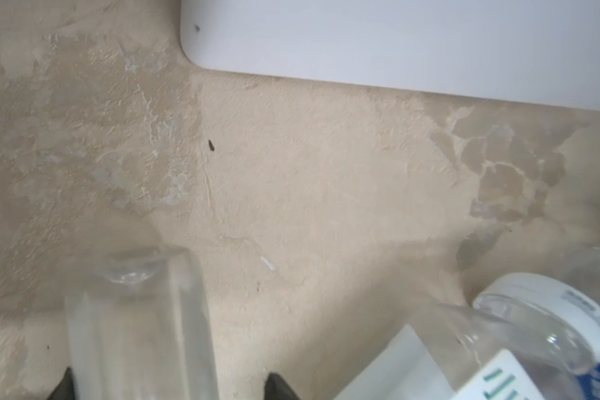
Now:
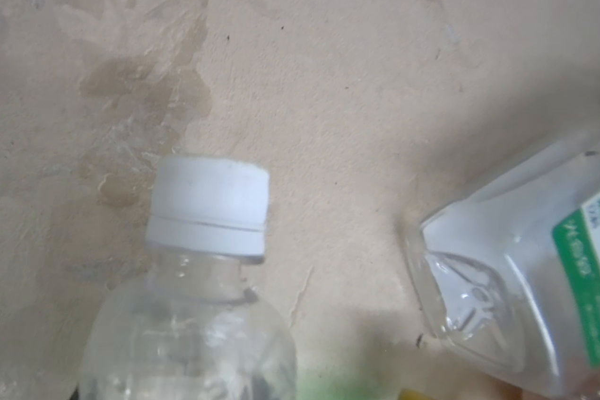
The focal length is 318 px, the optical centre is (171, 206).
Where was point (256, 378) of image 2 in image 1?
moved
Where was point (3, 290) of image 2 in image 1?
out of view
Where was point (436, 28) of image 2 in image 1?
[251, 263]
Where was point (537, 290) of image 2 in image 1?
out of view
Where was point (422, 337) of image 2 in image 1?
out of view
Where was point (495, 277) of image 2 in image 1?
out of view
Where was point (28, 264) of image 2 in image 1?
out of view
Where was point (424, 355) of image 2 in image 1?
out of view
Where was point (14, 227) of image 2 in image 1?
out of view
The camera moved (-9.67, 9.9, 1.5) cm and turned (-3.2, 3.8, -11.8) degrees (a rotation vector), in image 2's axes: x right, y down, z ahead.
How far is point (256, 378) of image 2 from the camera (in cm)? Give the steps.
Match in image 1: it moved, so can't triangulate
Depth by eye: about 7.6 cm
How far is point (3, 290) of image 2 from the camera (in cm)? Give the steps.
Match in image 1: out of view, so can't triangulate
Depth by eye: about 11.1 cm
